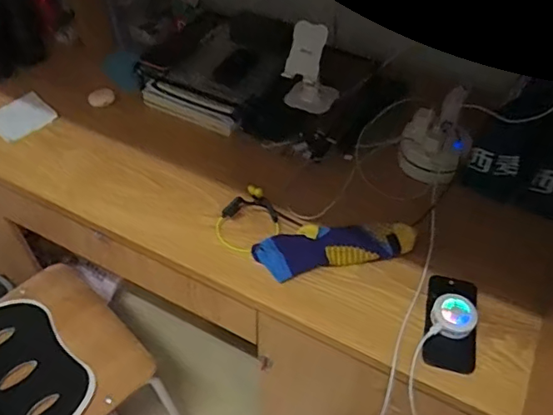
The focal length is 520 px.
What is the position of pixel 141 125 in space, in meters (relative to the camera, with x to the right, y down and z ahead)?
(-0.264, -0.161, 1.023)

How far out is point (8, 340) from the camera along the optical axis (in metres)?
1.045

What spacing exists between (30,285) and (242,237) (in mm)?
570

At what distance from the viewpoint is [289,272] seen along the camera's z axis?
2.551 feet

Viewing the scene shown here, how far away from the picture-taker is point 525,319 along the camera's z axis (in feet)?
2.533

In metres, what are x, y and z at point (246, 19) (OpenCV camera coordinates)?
(-0.059, -0.363, 1.007)

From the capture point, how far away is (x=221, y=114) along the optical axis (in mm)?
1003

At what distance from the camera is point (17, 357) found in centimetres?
102.5

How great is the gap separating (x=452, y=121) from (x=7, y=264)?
3.962 feet

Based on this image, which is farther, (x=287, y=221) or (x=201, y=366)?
(x=201, y=366)

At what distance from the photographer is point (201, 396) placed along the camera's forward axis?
1402mm

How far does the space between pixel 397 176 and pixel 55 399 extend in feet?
2.542

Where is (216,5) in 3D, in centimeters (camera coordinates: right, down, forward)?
(-13.8, -46.9, 121.0)

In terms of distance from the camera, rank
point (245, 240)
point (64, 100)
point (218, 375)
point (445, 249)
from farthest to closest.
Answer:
point (218, 375)
point (64, 100)
point (445, 249)
point (245, 240)

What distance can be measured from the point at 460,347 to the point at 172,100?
681 mm

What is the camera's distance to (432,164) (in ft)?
2.920

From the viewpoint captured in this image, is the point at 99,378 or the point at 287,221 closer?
the point at 287,221

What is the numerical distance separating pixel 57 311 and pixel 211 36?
66.3 cm

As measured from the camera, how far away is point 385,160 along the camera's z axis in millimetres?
998

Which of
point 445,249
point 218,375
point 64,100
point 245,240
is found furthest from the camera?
point 218,375

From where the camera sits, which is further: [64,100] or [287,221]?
[64,100]

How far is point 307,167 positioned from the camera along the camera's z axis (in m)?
0.965

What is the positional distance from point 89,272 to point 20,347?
1.482 feet
